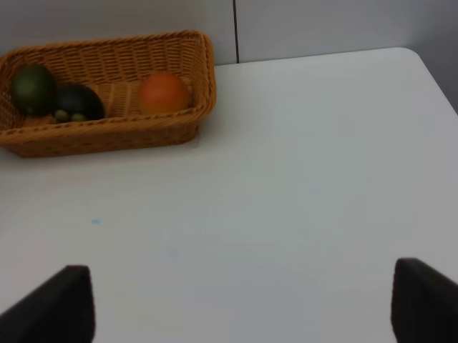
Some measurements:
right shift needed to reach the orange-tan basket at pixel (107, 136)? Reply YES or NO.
NO
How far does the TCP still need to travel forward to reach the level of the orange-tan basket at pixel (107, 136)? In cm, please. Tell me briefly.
Approximately 39.4 cm.
